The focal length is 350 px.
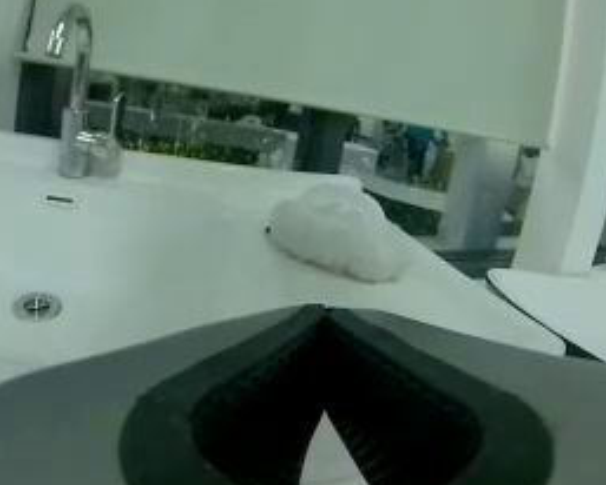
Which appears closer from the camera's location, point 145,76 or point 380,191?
point 145,76

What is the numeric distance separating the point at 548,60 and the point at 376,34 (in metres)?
0.68

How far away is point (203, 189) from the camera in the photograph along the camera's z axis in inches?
23.29

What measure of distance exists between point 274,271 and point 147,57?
1.873ft

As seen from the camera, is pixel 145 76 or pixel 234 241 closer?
pixel 234 241

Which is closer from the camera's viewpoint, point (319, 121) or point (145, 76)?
point (145, 76)

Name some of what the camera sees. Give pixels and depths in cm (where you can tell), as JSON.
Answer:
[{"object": "basin", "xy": [34, 246]}, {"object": "white cloth", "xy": [331, 227], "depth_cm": 41.7}, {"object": "faucet", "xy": [74, 102], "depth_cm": 45.8}]

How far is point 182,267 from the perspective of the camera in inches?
15.69

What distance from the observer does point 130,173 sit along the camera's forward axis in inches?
22.43

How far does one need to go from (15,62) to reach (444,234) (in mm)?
1723

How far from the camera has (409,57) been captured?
80.0 centimetres

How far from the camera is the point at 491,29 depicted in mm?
824

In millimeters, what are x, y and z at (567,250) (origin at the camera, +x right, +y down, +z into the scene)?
(884, 78, 1058)

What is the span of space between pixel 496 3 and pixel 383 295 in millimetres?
973

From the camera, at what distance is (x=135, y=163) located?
578 millimetres

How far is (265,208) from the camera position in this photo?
564 mm

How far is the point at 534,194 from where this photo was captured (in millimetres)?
1149

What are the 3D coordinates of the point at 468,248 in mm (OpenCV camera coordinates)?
(748, 54, 1563)
